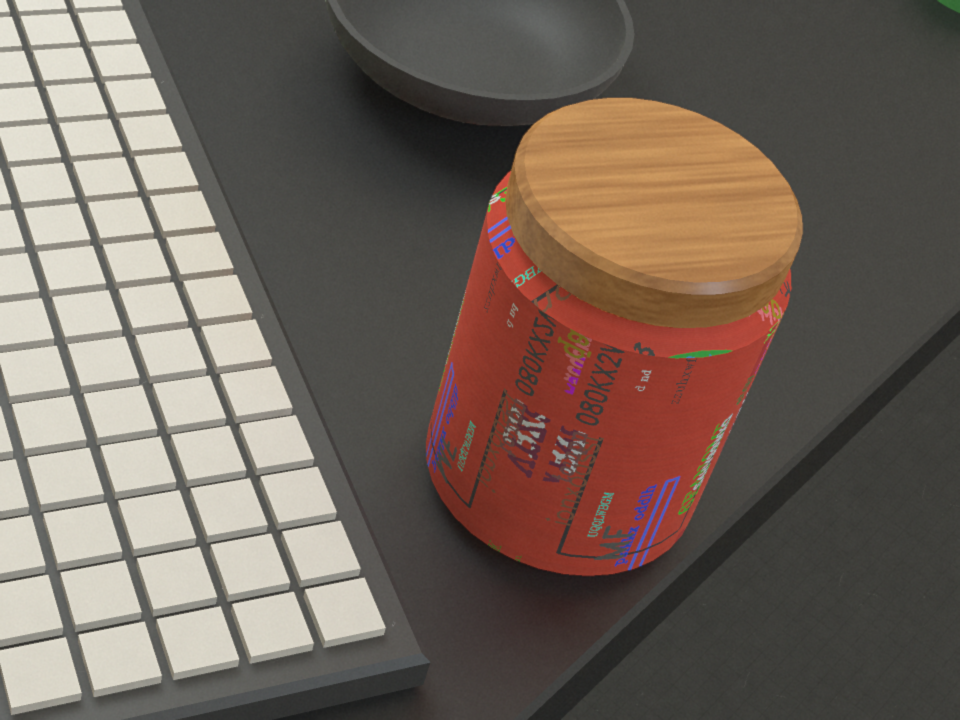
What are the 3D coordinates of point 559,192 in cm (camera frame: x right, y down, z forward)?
(1.9, -4.0, 41.4)

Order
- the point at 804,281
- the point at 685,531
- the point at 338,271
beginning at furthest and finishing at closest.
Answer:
the point at 804,281, the point at 338,271, the point at 685,531

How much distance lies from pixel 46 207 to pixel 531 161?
16.9 centimetres

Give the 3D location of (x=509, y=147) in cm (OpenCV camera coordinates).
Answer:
(1.0, -7.5, 60.7)

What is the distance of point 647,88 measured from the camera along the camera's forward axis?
650mm

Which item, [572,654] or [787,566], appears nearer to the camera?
[572,654]

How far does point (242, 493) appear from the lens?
45.1 centimetres

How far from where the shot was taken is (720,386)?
1.399 ft

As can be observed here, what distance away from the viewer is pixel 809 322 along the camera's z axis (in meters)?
0.573

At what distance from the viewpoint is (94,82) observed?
563 millimetres

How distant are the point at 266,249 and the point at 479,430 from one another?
0.416 feet

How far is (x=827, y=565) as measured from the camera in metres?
1.756

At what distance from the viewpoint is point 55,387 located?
0.464 m

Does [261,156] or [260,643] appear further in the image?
[261,156]

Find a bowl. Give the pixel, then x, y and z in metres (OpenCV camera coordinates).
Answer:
(487,53), at (0.003, -0.113, 0.637)

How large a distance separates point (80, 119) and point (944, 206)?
311 millimetres

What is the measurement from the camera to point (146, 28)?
23.19 inches

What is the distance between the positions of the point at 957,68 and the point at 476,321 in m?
0.348
